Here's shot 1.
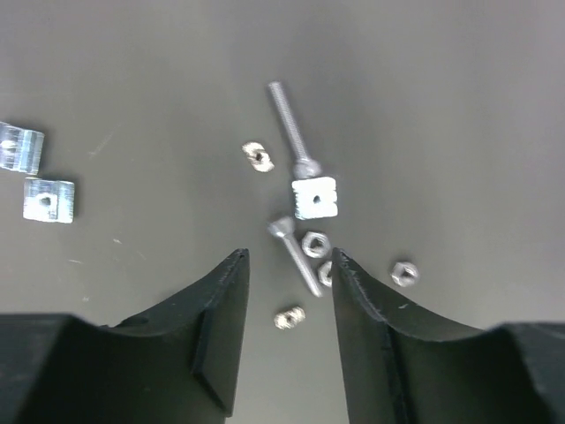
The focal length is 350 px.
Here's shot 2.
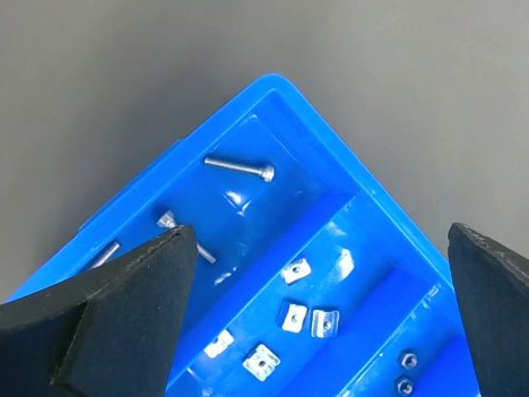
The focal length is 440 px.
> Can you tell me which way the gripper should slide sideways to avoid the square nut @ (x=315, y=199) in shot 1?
left
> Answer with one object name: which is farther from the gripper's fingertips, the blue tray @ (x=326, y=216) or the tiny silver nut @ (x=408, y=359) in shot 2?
the tiny silver nut
